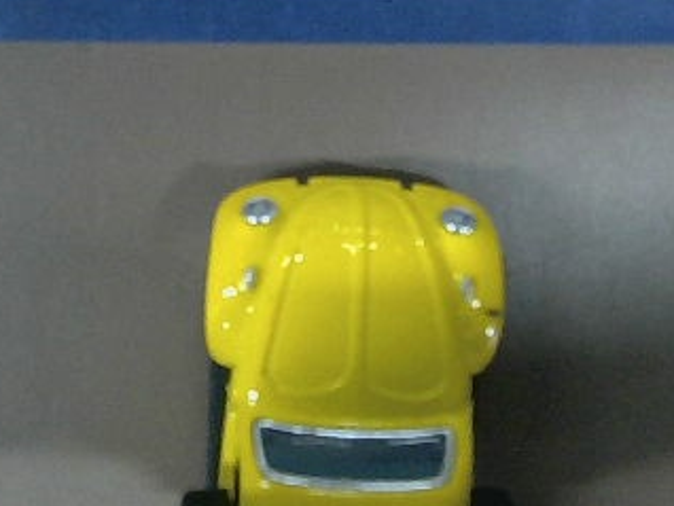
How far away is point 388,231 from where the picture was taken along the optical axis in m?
0.153

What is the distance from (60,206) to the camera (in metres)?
0.171

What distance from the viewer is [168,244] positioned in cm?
17.4

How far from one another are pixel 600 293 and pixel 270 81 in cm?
7.2

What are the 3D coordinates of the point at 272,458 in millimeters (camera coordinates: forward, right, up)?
(148, -10, -30)

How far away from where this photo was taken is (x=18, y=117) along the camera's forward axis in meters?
0.167

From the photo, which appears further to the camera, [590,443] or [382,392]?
[590,443]

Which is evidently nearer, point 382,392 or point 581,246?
point 382,392

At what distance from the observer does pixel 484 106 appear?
173 millimetres

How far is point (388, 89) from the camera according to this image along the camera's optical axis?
0.171 metres

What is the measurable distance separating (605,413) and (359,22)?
0.086m

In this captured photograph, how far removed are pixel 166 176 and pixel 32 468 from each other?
0.060 m

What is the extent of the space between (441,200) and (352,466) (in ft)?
0.146

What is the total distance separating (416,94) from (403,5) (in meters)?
0.016

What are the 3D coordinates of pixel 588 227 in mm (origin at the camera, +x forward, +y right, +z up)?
(180, 45, 5)

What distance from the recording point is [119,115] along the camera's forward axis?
0.168m

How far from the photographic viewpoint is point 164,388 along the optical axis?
0.180m

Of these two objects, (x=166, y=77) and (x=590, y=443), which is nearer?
(x=166, y=77)

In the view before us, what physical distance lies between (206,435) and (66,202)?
0.050 m

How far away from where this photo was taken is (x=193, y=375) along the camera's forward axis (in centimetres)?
18.0

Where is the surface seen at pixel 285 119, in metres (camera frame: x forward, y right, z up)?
(0.171, -0.009, 0.023)
